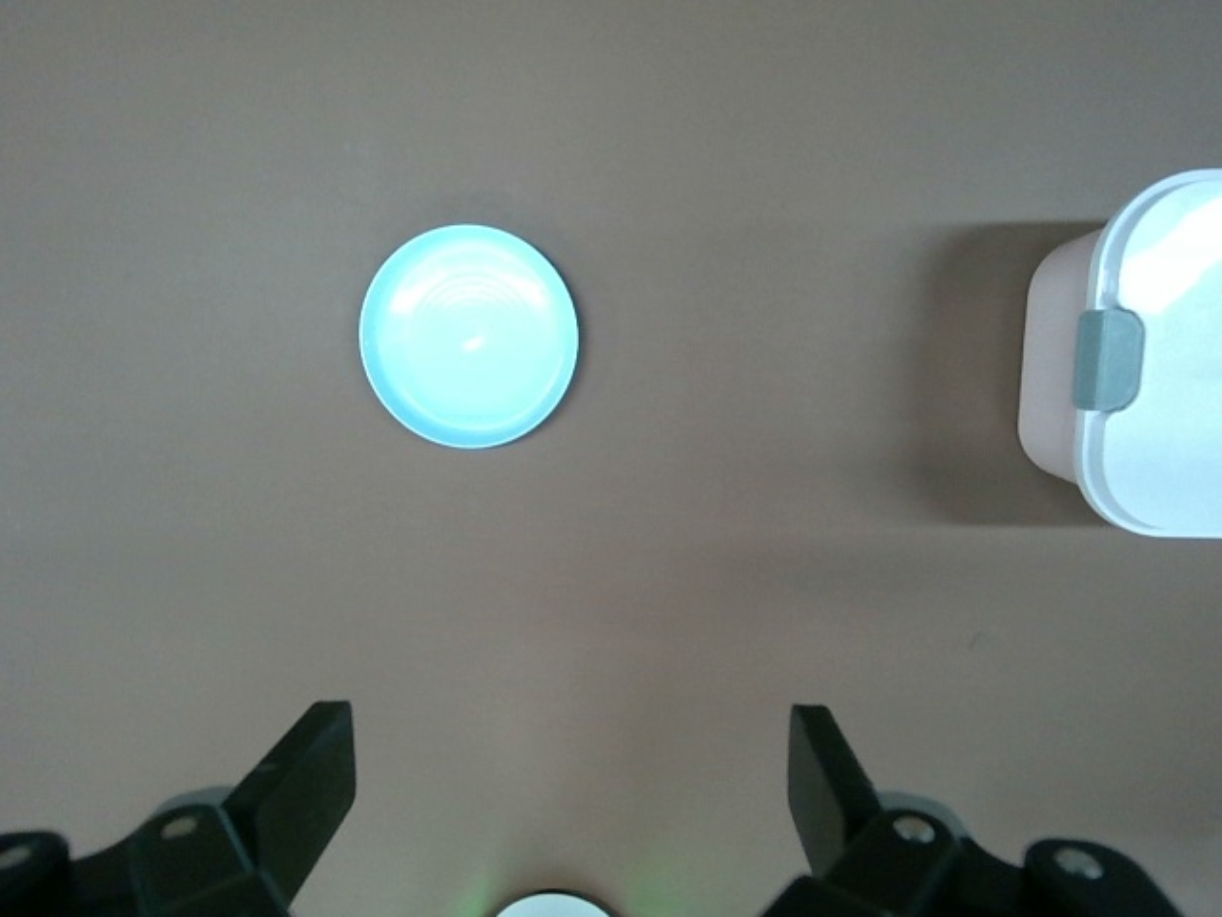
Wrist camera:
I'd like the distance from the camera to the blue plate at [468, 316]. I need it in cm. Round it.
63 cm
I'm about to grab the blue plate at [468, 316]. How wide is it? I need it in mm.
185 mm
